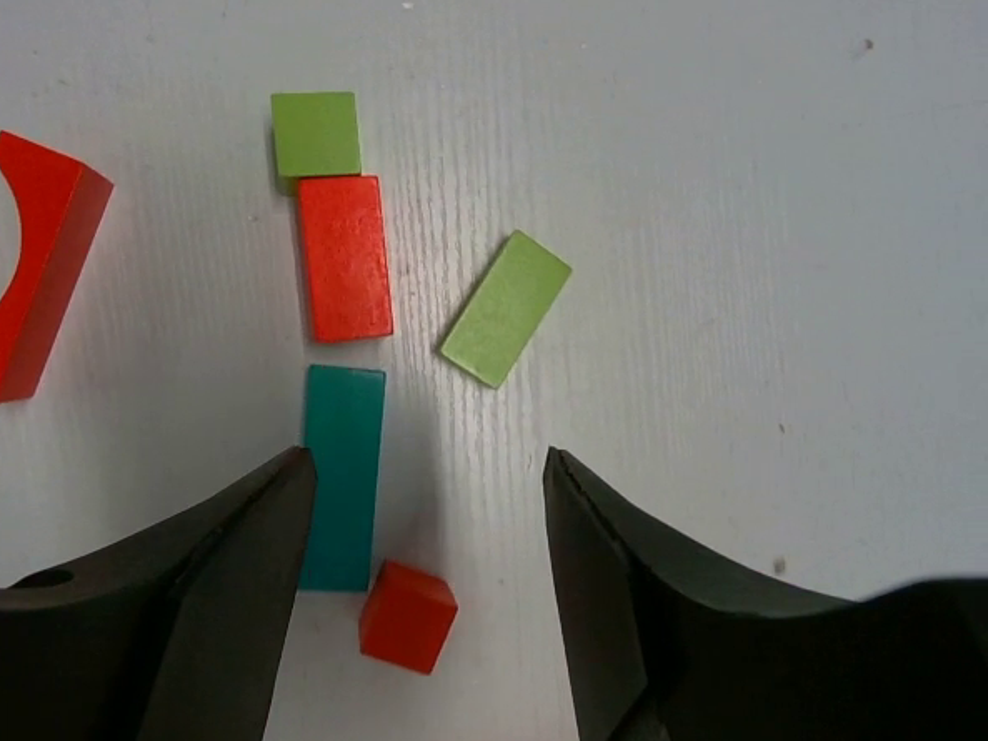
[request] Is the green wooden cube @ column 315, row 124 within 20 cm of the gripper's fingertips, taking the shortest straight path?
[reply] yes
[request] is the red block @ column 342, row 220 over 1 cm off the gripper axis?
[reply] yes
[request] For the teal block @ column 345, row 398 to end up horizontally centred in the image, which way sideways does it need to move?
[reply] right
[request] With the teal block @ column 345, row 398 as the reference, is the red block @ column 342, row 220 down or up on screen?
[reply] up
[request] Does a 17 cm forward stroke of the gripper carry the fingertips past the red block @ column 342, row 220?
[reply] yes
